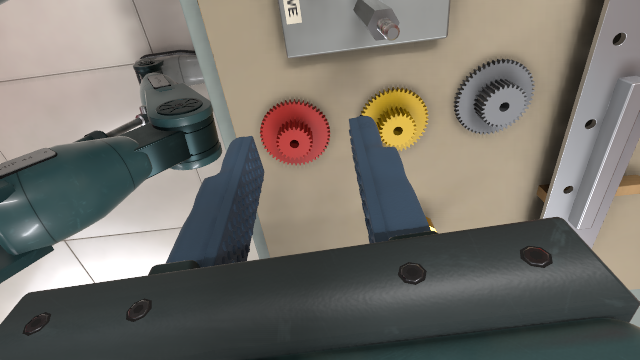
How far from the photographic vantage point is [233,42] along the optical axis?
8.64 inches

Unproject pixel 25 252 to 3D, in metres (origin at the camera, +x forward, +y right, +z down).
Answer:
(0.410, -0.355, 0.087)

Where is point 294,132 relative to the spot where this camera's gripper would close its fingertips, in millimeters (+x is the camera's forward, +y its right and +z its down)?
(82, -11, -18)

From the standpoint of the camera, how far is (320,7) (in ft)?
0.646

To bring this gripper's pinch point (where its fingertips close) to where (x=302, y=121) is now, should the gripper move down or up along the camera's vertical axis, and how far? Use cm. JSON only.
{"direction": "up", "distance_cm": 2.7}

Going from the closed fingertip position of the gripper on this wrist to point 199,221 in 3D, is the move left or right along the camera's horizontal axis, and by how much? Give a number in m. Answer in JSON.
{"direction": "left", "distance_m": 0.030}

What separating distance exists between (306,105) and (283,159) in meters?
0.047

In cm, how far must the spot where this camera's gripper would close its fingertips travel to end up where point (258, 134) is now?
11.2

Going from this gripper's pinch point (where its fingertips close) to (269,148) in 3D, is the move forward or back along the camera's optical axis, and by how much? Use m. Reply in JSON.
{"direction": "forward", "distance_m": 0.104}

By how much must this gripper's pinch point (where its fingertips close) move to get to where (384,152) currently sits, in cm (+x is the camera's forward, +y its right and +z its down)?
(-3.6, 2.9, 0.6)

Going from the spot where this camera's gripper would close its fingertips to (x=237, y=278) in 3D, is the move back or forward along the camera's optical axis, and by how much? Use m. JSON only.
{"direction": "back", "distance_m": 0.087}

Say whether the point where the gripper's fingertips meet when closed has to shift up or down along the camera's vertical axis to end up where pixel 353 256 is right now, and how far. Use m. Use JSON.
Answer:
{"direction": "down", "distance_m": 0.030}

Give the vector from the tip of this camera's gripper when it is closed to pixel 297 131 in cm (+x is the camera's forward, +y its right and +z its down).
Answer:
(8.2, -0.9, -1.8)

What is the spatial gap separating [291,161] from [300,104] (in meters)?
0.046

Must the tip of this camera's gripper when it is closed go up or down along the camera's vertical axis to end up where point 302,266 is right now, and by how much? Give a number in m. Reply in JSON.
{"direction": "down", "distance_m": 0.031}

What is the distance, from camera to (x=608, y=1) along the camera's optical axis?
0.641ft

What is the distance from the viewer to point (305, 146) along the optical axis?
9.45 inches

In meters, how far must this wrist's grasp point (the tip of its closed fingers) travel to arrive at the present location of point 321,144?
0.104

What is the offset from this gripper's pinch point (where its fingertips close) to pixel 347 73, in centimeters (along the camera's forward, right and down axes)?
(8.0, 2.6, -5.8)

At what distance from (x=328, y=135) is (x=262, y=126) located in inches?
1.92
